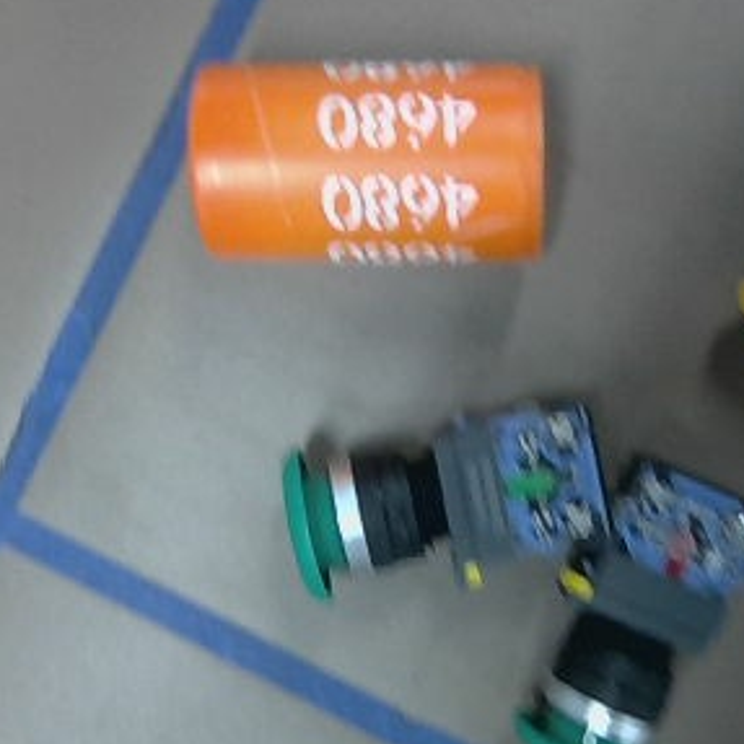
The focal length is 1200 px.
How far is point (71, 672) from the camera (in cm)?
32.5
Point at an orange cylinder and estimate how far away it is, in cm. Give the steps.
Pixel: (359, 164)
Endpoints: (190, 163), (543, 163)
Apparent span = 543 - 190 = 353 px
True span ≈ 8.0 cm
Depth = focal length × true span / apparent span = 1200 × 8.0 / 353 = 27.2 cm
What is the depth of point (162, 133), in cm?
31.6
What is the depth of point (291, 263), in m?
0.318
